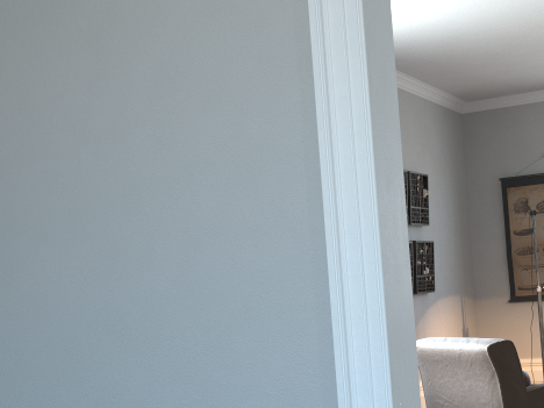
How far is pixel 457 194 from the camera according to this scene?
9600mm

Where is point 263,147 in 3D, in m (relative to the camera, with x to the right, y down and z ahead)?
(-0.03, -0.15, 2.80)

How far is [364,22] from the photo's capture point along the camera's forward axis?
2682mm

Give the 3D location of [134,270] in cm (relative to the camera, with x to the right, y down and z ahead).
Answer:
(-40, 19, 296)

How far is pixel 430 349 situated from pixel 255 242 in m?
3.59

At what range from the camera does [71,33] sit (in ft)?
10.1

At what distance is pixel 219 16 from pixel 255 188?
1.59ft

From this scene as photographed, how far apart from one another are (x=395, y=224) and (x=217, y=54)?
671 mm

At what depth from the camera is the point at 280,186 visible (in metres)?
2.77

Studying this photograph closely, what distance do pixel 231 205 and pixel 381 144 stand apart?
432mm

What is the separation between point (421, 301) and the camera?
837 cm

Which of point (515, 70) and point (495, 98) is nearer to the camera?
point (515, 70)

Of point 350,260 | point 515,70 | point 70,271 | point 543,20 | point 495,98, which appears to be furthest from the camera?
point 495,98

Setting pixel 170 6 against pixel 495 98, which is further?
pixel 495 98

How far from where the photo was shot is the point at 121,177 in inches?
118

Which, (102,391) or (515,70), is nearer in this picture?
(102,391)

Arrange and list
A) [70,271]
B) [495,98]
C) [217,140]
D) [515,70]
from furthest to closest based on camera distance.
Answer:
1. [495,98]
2. [515,70]
3. [70,271]
4. [217,140]

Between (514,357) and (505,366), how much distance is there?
0.08 metres

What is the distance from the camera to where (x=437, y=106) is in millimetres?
9293

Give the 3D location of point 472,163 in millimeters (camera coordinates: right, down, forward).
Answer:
(1838, -364, 9919)

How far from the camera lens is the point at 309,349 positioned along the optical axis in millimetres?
2714

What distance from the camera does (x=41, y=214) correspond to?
311cm

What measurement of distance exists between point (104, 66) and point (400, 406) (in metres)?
1.29
